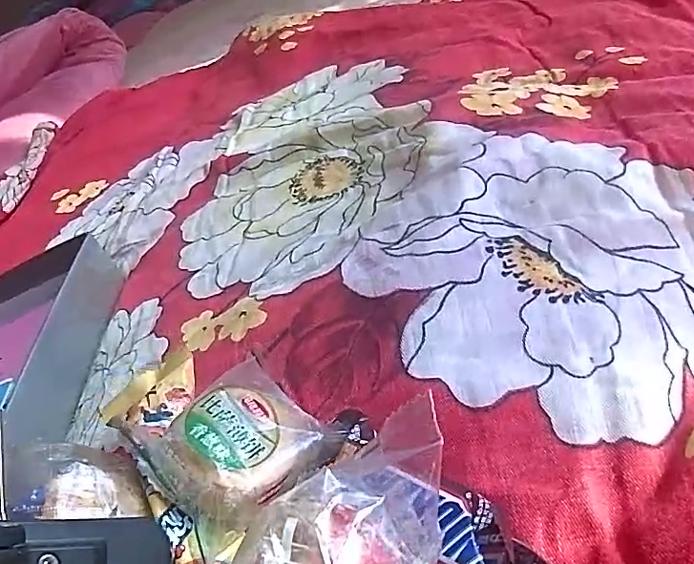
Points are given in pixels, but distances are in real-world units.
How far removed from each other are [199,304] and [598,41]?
0.994ft

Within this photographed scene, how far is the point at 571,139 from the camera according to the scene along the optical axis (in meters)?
0.234

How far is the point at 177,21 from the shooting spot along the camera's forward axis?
56.40 inches

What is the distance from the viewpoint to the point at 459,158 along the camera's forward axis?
0.789 ft

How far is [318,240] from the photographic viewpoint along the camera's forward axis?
254mm

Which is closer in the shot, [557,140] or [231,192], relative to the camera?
[557,140]

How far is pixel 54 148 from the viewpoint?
639 mm

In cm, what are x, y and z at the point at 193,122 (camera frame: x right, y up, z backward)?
(-13.2, 14.7, -49.9)

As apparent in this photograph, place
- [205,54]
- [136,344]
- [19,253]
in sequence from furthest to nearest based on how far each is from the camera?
[205,54] > [19,253] > [136,344]

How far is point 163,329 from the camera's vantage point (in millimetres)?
259

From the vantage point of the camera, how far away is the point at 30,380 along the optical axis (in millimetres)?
237

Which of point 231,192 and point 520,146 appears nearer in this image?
point 520,146

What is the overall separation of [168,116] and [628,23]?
428mm

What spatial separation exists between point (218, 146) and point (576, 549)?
0.369 meters

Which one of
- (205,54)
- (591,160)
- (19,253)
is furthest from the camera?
(205,54)

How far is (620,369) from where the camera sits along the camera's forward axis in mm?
157

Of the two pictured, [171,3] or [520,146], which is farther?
[171,3]

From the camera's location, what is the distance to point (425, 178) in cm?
24.6

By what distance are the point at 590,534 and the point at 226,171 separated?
0.301 m

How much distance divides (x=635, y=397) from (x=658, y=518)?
0.039 meters

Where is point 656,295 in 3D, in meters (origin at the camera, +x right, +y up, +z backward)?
(0.100, 0.001, -0.173)

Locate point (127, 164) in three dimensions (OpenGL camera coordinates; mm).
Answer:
(-189, 112, -490)

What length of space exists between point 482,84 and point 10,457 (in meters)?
0.319
